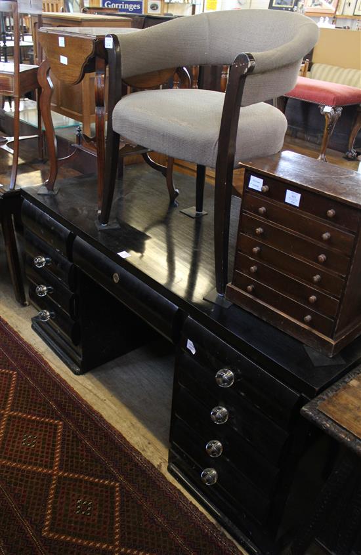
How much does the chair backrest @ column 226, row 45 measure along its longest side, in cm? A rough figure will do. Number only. 60
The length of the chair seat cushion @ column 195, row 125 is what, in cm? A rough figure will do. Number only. 49
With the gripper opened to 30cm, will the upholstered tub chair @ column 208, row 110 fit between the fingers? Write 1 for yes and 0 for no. 0
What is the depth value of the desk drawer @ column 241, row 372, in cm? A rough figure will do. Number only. 183
